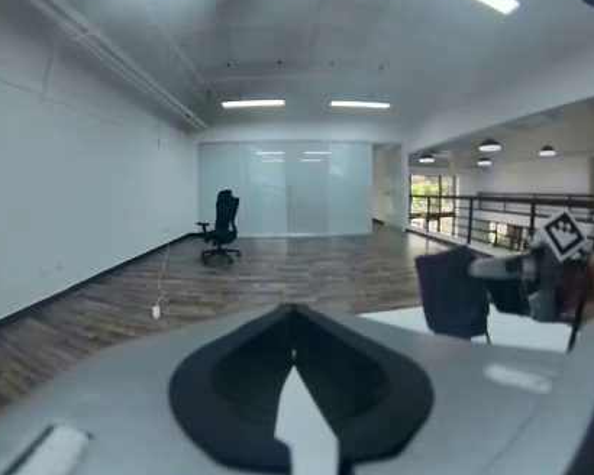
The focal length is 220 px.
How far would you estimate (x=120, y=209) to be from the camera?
2473 millimetres

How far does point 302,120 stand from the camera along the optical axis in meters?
4.36

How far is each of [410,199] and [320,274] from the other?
3.35m

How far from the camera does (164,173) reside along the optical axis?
3.43 metres

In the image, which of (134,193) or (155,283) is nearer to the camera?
(155,283)

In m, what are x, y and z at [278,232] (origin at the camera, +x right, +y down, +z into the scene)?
(-0.395, -0.108, 4.773)

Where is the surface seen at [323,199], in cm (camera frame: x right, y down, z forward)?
(59.5, -83.8, 472.7)

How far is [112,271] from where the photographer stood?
2381 mm

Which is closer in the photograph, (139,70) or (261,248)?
(139,70)

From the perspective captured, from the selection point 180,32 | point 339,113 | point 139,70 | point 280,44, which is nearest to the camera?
point 139,70

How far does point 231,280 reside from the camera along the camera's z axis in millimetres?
2562

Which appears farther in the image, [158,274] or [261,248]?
[261,248]

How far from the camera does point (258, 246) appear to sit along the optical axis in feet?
13.00

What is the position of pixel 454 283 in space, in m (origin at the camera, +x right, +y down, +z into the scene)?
(0.243, 0.078, 0.305)

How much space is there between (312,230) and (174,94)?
3934 millimetres

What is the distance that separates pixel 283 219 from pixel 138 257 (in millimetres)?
2892

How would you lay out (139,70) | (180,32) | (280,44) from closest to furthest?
(139,70) < (180,32) < (280,44)

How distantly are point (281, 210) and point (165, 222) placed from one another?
7.742 ft

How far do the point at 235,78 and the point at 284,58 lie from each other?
101.4 cm

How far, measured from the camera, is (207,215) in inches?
181.28

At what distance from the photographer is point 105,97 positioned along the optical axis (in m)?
1.79

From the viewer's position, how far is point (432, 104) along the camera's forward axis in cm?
361.8

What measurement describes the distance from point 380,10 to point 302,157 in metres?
3.09
